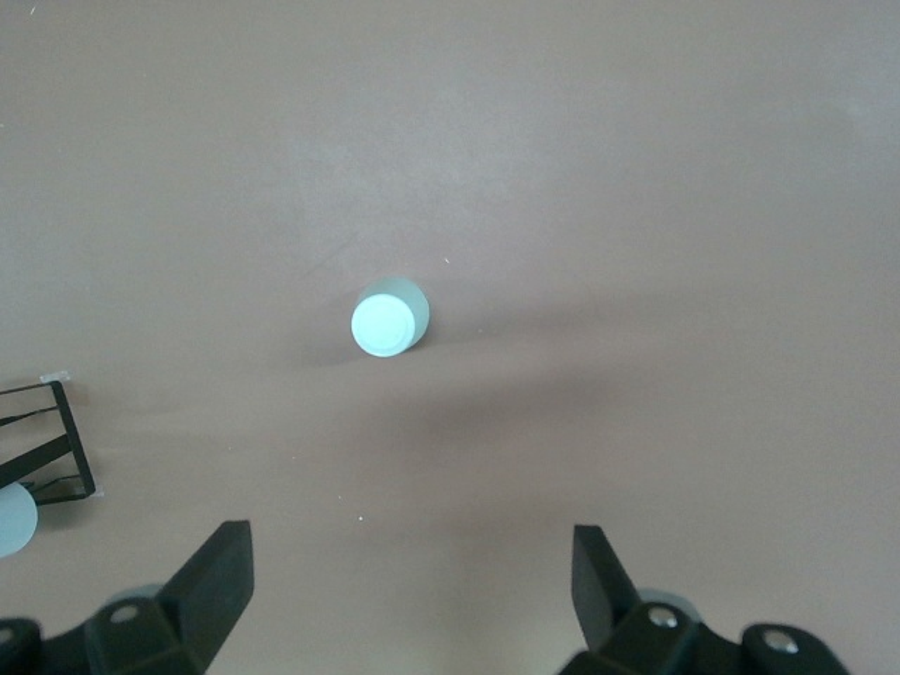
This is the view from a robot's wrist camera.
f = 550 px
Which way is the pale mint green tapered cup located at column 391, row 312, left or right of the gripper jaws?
Left
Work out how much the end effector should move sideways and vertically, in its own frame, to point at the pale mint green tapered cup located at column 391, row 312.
0.040m to the left, then 0.046m up
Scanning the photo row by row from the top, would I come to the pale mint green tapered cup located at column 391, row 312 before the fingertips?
Yes
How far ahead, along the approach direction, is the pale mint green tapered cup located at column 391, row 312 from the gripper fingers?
0.321m
